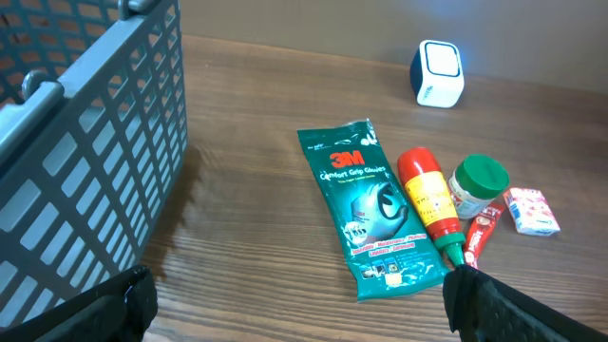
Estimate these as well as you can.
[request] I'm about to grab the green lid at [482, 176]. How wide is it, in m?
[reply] 0.062 meters
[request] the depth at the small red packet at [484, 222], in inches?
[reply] 18.2 inches
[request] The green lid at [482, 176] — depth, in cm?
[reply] 42.5 centimeters
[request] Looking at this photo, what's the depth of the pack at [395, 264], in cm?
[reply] 39.0 centimeters
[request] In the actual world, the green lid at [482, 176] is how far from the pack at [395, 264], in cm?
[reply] 17.5 centimeters
